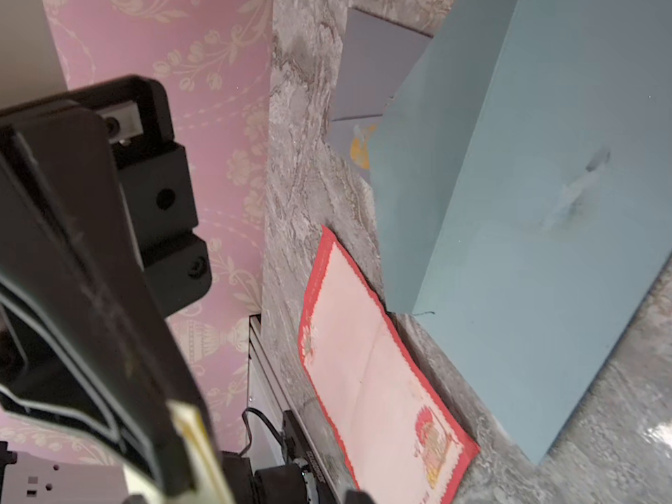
- distance from the pink letter paper seen at (378, 392) to the spot at (132, 247): 35 centimeters.
- the spot at (410, 158)/the spot at (366, 422) farther from lens: The spot at (366, 422).
- more remote of the spot at (132, 247) and the spot at (8, 502): The spot at (8, 502).
- more remote of the spot at (36, 383) and the pink letter paper seen at (378, 392): The pink letter paper seen at (378, 392).
